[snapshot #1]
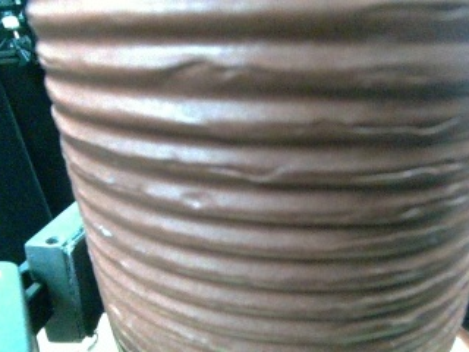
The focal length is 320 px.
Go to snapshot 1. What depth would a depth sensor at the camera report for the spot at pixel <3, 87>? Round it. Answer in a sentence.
The spot at pixel <3, 87> lies at roughly 110cm from the camera.
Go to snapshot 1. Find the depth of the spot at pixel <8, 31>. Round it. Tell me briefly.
The camera depth at the spot at pixel <8, 31> is 109cm.
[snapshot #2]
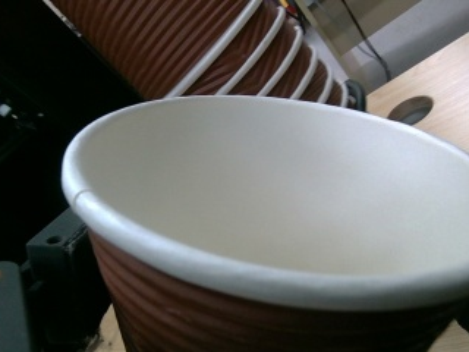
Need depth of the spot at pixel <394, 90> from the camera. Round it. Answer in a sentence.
As far as I can tell, the spot at pixel <394, 90> is 39cm from the camera.
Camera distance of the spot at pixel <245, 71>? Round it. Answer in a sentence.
Seen from the camera, the spot at pixel <245, 71> lies at a depth of 14cm.
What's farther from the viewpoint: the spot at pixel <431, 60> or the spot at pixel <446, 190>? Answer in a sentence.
In terms of distance to the camera, between the spot at pixel <431, 60> and the spot at pixel <446, 190> the larger belongs to the spot at pixel <431, 60>.
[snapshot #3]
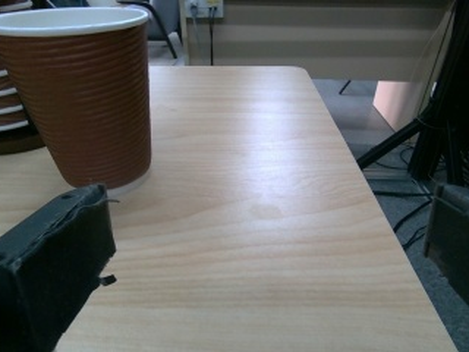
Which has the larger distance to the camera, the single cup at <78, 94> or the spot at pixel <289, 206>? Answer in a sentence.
Between the single cup at <78, 94> and the spot at pixel <289, 206>, the one lying at greater depth is the spot at pixel <289, 206>.
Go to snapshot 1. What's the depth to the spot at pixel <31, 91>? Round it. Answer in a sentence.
From the lens, the spot at pixel <31, 91> is about 118cm away.
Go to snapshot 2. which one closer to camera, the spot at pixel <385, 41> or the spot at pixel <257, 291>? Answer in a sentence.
Of the spot at pixel <385, 41> and the spot at pixel <257, 291>, the one in front from the camera's view is the spot at pixel <257, 291>.
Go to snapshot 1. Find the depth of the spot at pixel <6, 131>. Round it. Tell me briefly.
The spot at pixel <6, 131> sits 111cm from the camera.
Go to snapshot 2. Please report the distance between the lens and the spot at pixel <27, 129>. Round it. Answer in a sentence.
The z-distance from the camera to the spot at pixel <27, 129> is 127cm.
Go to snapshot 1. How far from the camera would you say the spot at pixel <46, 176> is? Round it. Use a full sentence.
The distance from the camera to the spot at pixel <46, 176> comes out to 126cm.
